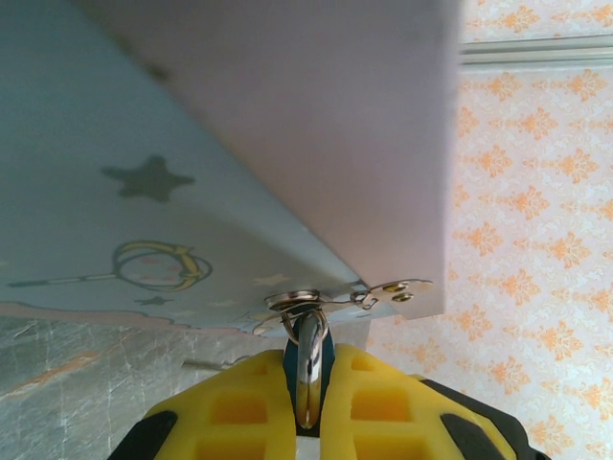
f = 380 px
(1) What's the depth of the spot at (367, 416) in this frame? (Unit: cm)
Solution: Around 7.1 centimeters
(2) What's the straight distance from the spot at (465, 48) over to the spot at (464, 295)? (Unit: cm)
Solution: Around 45.2 centimeters
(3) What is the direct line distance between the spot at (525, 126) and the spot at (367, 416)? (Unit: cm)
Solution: Around 73.1 centimeters
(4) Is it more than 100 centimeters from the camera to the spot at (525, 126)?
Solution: No
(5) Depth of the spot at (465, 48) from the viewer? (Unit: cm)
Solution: Around 69.1 centimeters
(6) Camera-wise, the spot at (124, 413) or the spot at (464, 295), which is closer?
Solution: The spot at (124, 413)
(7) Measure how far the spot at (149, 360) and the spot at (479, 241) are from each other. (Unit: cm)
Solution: Around 61.0 centimeters
